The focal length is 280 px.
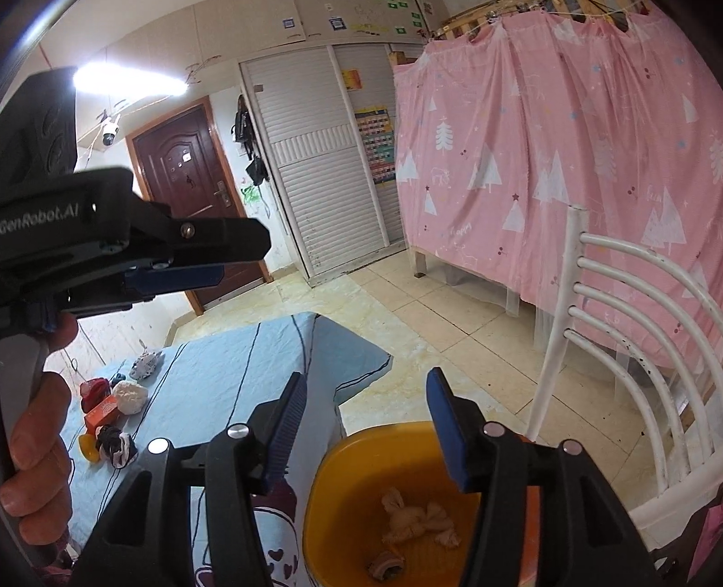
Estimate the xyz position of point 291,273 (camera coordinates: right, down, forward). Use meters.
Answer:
(-0.714, -0.204, 2.803)

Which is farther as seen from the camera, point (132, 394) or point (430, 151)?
point (430, 151)

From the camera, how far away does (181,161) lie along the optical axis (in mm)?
2050

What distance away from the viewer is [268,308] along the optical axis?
2250mm

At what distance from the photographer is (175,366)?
0.362m

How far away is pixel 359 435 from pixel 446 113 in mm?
1520

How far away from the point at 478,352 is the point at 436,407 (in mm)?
1267

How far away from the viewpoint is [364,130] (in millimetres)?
2085

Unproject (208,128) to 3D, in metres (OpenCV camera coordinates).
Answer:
(-1.444, -1.585, 2.036)

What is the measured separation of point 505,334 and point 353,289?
1195 mm

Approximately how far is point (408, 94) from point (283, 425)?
1.854 meters

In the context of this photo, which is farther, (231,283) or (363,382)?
(231,283)

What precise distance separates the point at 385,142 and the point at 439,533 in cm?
255.1

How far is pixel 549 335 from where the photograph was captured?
1018 millimetres

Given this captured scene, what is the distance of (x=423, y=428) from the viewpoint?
0.308 metres

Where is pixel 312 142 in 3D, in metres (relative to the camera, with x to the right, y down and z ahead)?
(-0.377, -1.172, 1.932)

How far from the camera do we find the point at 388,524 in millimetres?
341

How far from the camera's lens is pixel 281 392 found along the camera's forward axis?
0.268 m

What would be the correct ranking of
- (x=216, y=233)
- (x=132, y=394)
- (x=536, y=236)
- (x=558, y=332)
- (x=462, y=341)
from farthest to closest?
(x=462, y=341) → (x=536, y=236) → (x=558, y=332) → (x=132, y=394) → (x=216, y=233)

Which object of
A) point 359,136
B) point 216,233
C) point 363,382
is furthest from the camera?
point 359,136

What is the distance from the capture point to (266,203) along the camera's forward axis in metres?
2.494

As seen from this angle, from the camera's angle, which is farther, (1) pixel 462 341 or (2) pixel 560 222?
(1) pixel 462 341

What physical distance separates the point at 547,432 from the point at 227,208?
9.507 feet
